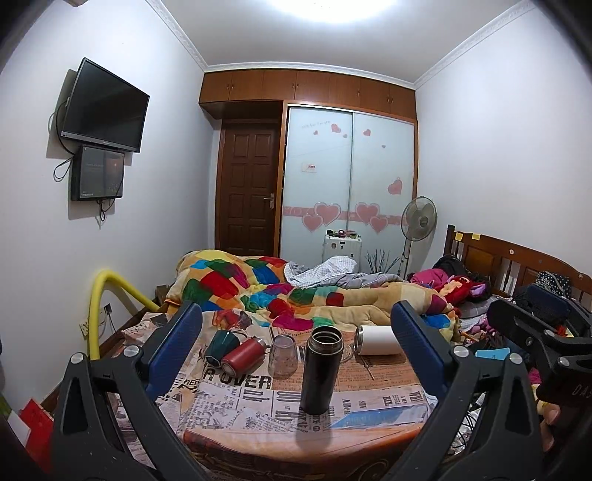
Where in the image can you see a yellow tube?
[94, 306]

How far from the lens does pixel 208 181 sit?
2.924 meters

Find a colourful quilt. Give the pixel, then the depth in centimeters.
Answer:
(282, 292), 109.8 centimeters

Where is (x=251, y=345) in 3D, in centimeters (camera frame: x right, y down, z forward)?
(-11.2, 26.8, 52.1)

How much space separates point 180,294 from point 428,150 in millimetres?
2582

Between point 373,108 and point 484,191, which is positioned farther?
point 373,108

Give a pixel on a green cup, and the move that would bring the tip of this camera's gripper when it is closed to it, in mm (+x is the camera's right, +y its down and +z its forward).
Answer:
(221, 343), offset (-186, 228, 373)

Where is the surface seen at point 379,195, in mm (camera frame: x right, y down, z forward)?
(929, -484, 2390)

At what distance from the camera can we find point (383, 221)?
7.976 feet

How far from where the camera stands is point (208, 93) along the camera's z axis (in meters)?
2.142

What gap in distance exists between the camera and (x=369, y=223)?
244.0cm

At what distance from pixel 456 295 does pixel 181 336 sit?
1.351 meters

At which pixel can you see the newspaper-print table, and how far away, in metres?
(259, 411), 0.370 metres

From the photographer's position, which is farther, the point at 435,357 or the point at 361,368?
the point at 361,368

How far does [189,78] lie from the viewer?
5.824 ft

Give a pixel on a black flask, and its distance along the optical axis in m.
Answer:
(320,370), 0.337 m

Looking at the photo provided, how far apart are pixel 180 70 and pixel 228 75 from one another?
0.700 meters

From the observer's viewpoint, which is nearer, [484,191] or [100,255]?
[100,255]

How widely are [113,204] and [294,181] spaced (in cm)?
177.5

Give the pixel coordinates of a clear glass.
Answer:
[283,356]

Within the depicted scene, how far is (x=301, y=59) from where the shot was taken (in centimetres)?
197.8

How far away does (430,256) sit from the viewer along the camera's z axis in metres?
2.044

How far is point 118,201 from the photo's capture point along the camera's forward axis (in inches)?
46.07
